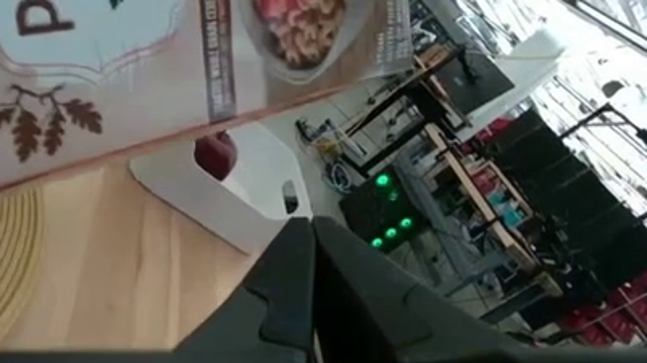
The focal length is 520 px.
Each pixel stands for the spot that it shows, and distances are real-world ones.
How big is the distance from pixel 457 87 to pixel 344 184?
1032mm

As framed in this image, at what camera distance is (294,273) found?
0.258ft

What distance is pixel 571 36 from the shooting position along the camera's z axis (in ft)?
14.284

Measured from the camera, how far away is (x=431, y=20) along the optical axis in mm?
4756

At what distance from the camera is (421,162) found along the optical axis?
377.7cm

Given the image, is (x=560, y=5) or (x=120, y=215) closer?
(x=120, y=215)

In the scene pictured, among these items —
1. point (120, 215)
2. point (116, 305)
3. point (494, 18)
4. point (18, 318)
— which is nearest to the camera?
point (18, 318)

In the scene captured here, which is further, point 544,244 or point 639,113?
point 639,113

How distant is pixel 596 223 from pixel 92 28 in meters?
3.786

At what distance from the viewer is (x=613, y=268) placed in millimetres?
3430

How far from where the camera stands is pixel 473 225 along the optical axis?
3.377 meters

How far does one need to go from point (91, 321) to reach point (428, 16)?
15.764ft

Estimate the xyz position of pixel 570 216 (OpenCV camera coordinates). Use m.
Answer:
(1.539, 0.219, 3.543)

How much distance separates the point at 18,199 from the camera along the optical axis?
0.349 metres

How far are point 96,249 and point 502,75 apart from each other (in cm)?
370.9

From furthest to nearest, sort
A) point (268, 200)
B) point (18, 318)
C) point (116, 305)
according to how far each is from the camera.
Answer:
point (268, 200), point (116, 305), point (18, 318)

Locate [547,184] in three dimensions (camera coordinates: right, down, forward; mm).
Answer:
(1448, 15, 3645)

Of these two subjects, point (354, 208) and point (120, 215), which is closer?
point (120, 215)

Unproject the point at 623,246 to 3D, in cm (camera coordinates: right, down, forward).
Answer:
(180.3, 38.7, 345.4)

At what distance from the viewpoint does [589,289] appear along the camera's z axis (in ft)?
11.269

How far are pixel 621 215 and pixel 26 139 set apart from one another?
12.663 ft

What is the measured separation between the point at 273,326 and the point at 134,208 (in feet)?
1.411

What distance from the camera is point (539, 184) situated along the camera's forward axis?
11.995ft
